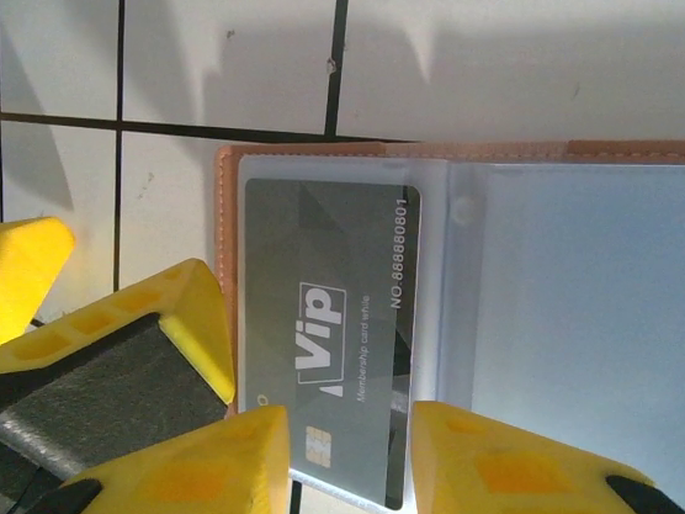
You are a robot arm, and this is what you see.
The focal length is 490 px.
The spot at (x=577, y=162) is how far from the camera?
10.2 cm, roughly.
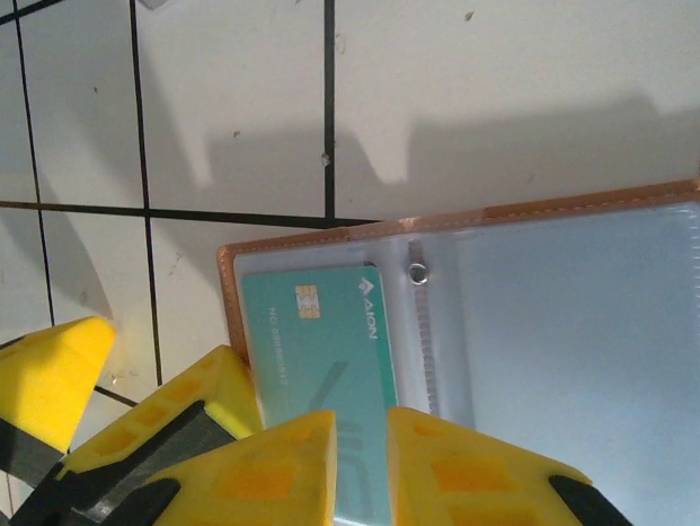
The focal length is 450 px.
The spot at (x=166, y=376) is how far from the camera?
21.1 cm, roughly.
